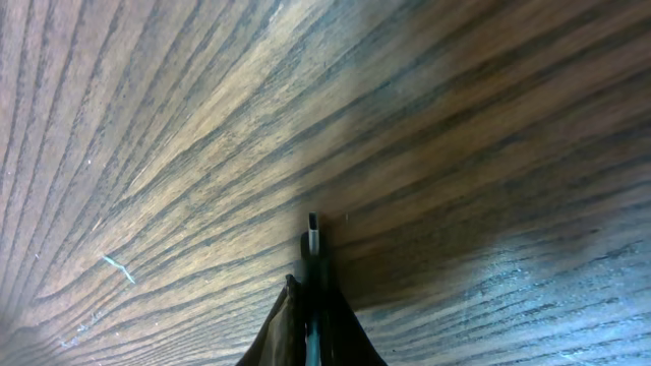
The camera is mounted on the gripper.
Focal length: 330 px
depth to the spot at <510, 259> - 71mm
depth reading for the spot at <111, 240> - 131mm
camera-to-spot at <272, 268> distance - 101mm
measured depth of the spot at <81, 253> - 146mm
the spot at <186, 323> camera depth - 137mm
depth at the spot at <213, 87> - 81mm
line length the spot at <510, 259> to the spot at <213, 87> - 79mm
